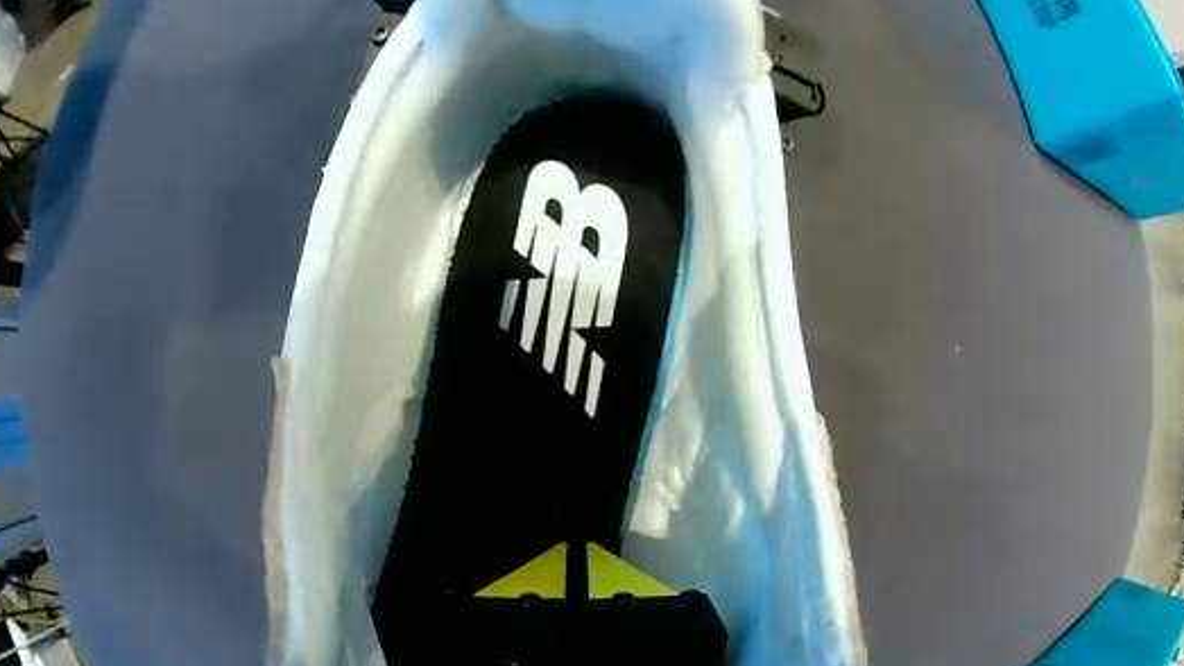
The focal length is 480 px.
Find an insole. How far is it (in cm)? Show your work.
Position in the image: (571, 238)
Opposite edges: (429, 383), (641, 431)
Apparent span = √((641 − 429)² + (431 − 383)²) = 217 px
Physical span ≈ 5.4 cm
Depth = focal length × physical span / apparent span = 480 × 5.4 / 217 = 11.9 cm
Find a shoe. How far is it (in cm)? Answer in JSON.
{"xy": [544, 345], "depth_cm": 11.5}
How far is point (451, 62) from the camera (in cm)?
7.2
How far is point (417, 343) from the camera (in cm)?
11.0
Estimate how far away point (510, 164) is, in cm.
11.2
